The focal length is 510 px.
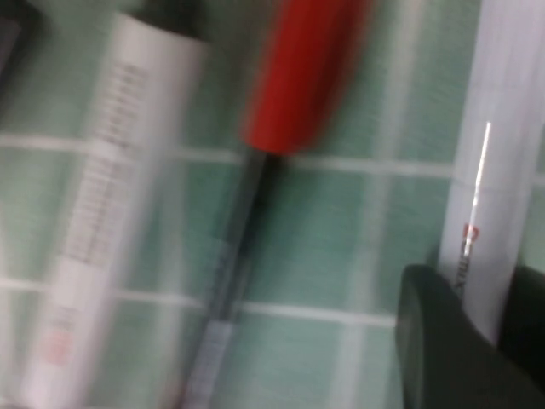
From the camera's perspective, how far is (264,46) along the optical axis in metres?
0.117

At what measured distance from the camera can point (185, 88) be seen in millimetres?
120

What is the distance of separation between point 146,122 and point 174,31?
2.1 centimetres

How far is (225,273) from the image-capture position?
0.136 m

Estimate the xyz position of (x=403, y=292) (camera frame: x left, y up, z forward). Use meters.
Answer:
(-0.033, -0.020, 0.123)

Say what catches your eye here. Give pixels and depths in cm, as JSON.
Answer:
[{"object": "pen", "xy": [498, 153], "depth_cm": 11.8}]

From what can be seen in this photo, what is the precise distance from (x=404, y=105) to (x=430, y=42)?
0.014m

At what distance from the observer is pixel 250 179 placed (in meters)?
0.128

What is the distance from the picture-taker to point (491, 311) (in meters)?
0.123

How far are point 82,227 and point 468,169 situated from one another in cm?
9.4

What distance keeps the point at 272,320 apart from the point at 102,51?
81 mm

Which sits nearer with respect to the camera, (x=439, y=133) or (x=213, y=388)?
(x=439, y=133)

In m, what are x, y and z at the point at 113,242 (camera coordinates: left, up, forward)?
(0.039, -0.008, 0.132)

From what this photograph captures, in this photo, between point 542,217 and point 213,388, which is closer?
point 542,217

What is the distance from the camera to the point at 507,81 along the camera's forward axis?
113 millimetres

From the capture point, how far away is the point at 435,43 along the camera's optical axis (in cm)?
11.3

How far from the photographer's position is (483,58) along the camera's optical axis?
0.113 m

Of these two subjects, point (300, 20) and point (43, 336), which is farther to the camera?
point (43, 336)
